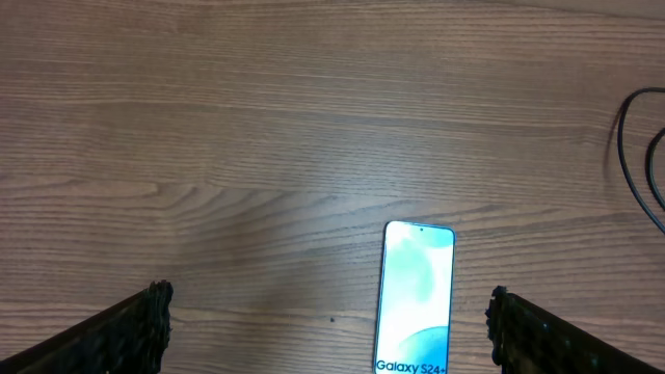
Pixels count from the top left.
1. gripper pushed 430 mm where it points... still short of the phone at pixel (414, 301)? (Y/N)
N
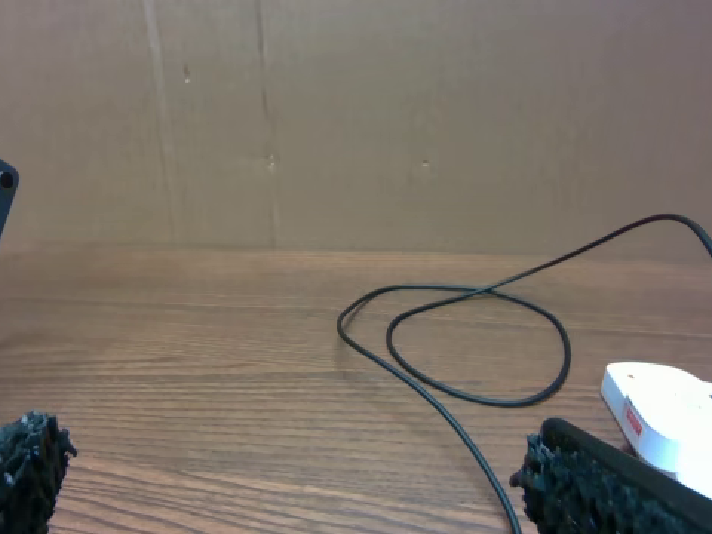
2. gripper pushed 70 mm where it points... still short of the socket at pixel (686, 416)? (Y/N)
Y
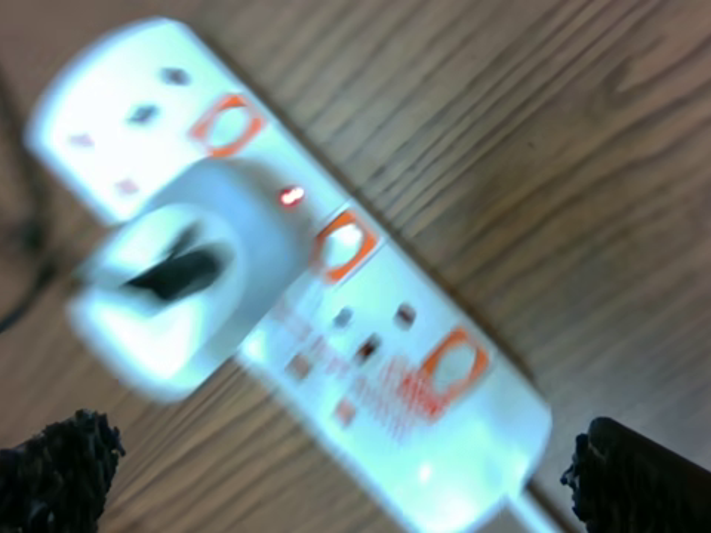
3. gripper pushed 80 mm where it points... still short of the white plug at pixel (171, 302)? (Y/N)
N
